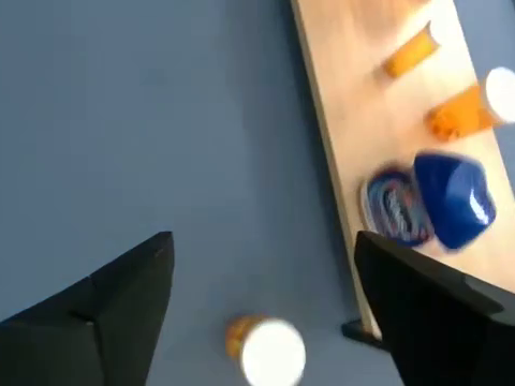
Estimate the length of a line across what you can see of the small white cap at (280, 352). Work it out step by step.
True size ≈ 4.5 cm
Opposite edges: (241, 352), (305, 352)
Size in the image = 305 - 241 = 64 px
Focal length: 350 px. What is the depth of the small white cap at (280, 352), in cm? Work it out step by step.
Distance from the camera = focal length * true size / size in the image = 350 * 4.5 / 64 = 24.6 cm
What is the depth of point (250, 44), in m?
0.359
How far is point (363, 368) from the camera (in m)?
0.328
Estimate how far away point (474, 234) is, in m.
0.217
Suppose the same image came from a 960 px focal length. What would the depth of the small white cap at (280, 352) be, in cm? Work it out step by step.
Distance from the camera = focal length * true size / size in the image = 960 * 4.5 / 64 = 67.5 cm
